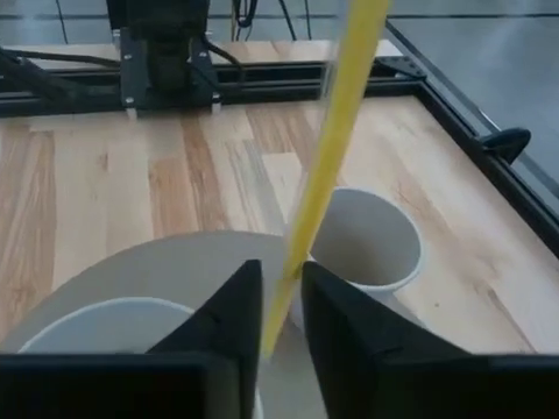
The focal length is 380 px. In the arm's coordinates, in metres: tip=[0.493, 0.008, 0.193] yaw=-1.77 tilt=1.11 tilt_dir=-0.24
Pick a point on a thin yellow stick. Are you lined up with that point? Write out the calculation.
Thin yellow stick: at (355, 56)
Where the gripper would land if lowered vertically: (279, 289)
Gap right in the image ≈ 0.006 m
Gap up in the image ≈ 0.011 m
Image right, in the arm's axes = (cos(yaw), sin(yaw)) = (cos(-1.77), sin(-1.77)) = (-0.198, -0.980)
Image up, in the arm's axes = (-sin(yaw), cos(yaw)) = (0.980, -0.198)
Move = gap right × image right + gap up × image up = 0.006 × (-0.198, -0.980) + 0.011 × (0.980, -0.198) = (0.010, -0.008) m
New position = tip + move = (0.493, 0.008) + (0.010, -0.008) = (0.503, 0.000) m
Length of the move = √(0.010² + (-0.008)²) = 0.013 m
Lined up (within 0.02 m)? 0.013 < 0.02, so yes
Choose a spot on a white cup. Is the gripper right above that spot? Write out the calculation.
White cup: at (368, 248)
Where the gripper would land if lowered vertically: (279, 289)
Gap right in the image ≈ 0.089 m
Gap up in the image ≈ 0.110 m
Image right, in the arm's axes = (cos(yaw), sin(yaw)) = (cos(-1.77), sin(-1.77)) = (-0.198, -0.980)
Image up, in the arm's axes = (-sin(yaw), cos(yaw)) = (0.980, -0.198)
Move = gap right × image right + gap up × image up = 0.089 × (-0.198, -0.980) + 0.110 × (0.980, -0.198) = (0.090, -0.109) m
New position = tip + move = (0.493, 0.008) + (0.090, -0.109) = (0.583, -0.101) m
Length of the move = √(0.090² + (-0.109)²) = 0.141 m
Lined up (within 0.02 m)? 0.141 ≥ 0.02, so no
